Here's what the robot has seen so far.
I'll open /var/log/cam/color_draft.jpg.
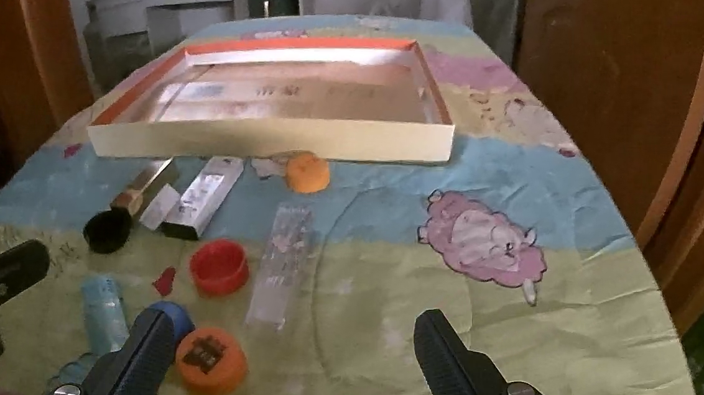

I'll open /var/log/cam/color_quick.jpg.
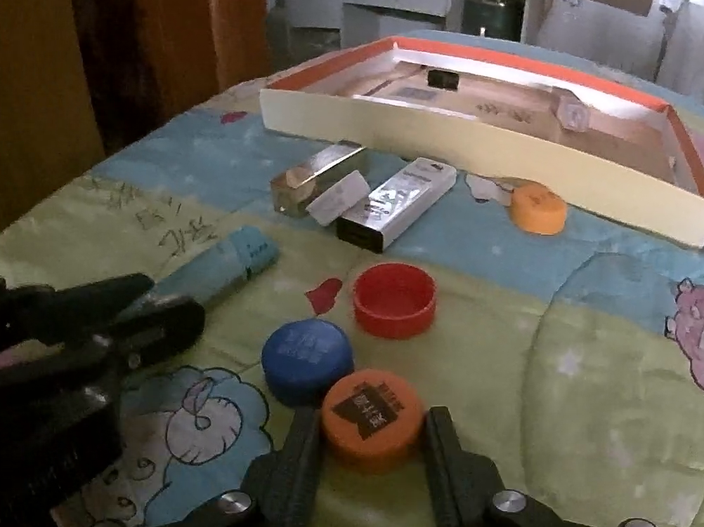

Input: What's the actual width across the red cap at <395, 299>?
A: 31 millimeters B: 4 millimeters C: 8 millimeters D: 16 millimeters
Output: A: 31 millimeters
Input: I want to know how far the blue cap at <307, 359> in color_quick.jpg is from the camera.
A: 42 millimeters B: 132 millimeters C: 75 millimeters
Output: B: 132 millimeters
